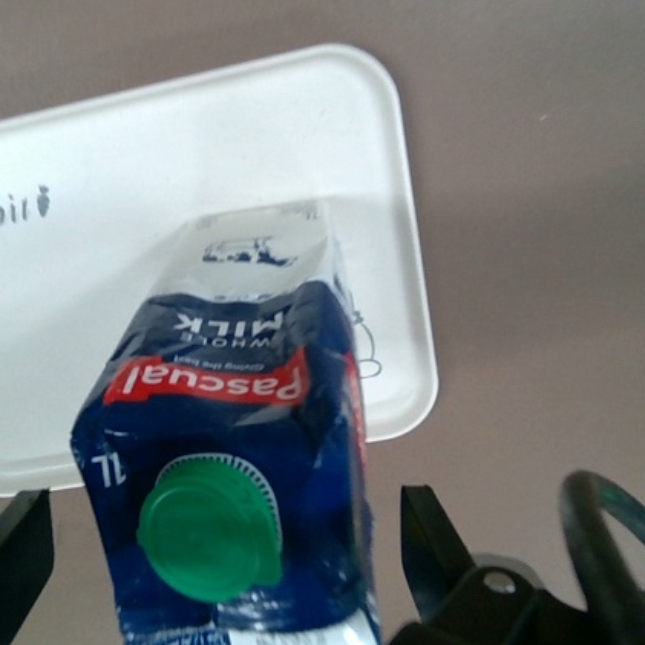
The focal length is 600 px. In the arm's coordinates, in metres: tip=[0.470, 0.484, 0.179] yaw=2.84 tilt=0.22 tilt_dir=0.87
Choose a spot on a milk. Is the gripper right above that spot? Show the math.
Milk: pixel (232, 448)
Going straight down, the gripper lands at: (226, 496)
Offset right in the picture ≈ 0.005 m
Offset up in the picture ≈ 0.031 m
Picture right, in the arm's axes = (cos(yaw), sin(yaw)) = (cos(2.84), sin(2.84)) = (-0.955, 0.297)
Picture up, in the arm's axes = (-sin(yaw), cos(yaw)) = (-0.297, -0.955)
Move = offset right × picture right + offset up × picture up = 0.005 × (-0.955, 0.297) + 0.031 × (-0.297, -0.955) = (-0.014, -0.028) m
Target = tip + move = (0.470, 0.484) + (-0.014, -0.028) = (0.456, 0.456) m
Length of the move = √((-0.014)² + (-0.028)²) = 0.031 m
Lined up (within 0.02 m)? 0.031 ≥ 0.02, so no
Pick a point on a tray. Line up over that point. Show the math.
Tray: pixel (2, 310)
Going straight down, the gripper lands at: (226, 496)
Offset right in the picture ≈ -0.153 m
Offset up in the picture ≈ -0.012 m (measured in the arm's xy plane; from this camera angle, the point appears above the landing spot)
Picture right, in the arm's axes = (cos(yaw), sin(yaw)) = (cos(2.84), sin(2.84)) = (-0.955, 0.297)
Picture up, in the arm's axes = (-sin(yaw), cos(yaw)) = (-0.297, -0.955)
Move = offset right × picture right + offset up × picture up = -0.153 × (-0.955, 0.297) + (-0.012) × (-0.297, -0.955) = (0.150, -0.034) m
Target = tip + move = (0.470, 0.484) + (0.150, -0.034) = (0.620, 0.450) m
Length of the move = √(0.150² + (-0.034)²) = 0.154 m
Lined up already (within 0.02 m)? 0.154 ≥ 0.02, so no
